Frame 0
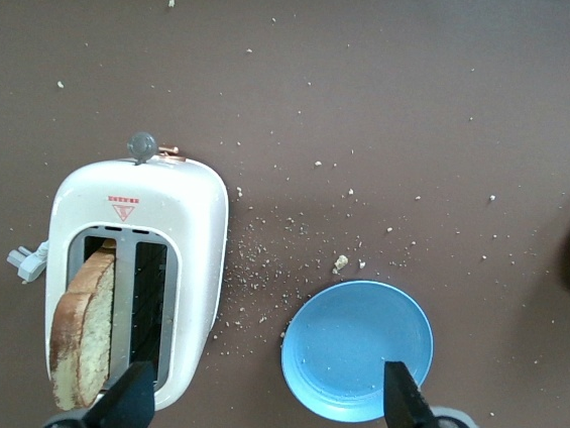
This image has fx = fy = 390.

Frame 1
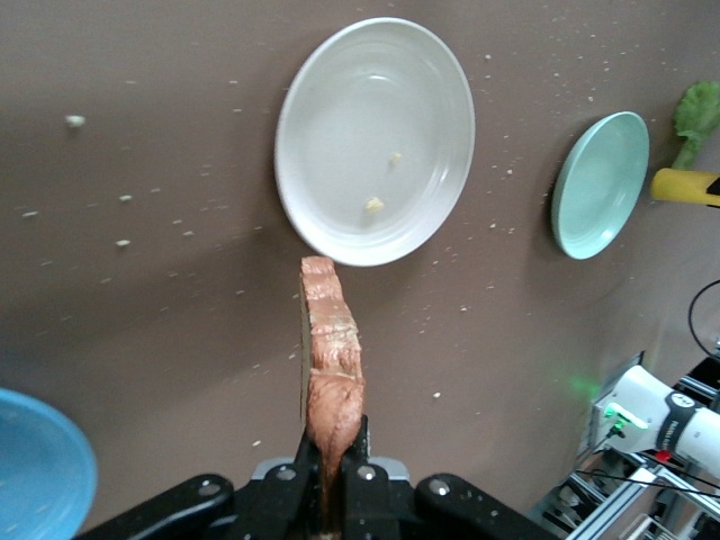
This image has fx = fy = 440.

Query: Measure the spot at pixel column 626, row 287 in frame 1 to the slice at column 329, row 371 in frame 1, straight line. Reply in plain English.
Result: 33.3 inches or so.
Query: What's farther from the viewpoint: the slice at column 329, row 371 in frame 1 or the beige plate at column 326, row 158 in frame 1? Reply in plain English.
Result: That would be the beige plate.
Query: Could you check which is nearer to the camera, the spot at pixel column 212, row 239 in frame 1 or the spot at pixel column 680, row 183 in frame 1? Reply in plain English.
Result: The spot at pixel column 212, row 239 in frame 1 sits closer.
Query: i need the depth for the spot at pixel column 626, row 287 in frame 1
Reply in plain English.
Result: Around 32.4 inches.
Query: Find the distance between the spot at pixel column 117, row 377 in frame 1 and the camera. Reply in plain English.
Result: About 13.0 inches from the camera.
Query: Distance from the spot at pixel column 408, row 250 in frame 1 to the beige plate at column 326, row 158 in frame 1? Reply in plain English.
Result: Just about 4.8 inches.
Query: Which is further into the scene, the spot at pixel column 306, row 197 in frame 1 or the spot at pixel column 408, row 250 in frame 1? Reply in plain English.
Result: The spot at pixel column 408, row 250 in frame 1.
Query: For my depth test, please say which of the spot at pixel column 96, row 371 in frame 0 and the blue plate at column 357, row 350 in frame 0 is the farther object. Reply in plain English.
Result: The blue plate at column 357, row 350 in frame 0 is deeper.
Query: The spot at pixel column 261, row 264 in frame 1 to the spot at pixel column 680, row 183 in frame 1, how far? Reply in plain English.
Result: 26.6 inches
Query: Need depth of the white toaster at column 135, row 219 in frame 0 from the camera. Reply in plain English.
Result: Depth: 12.4 inches.
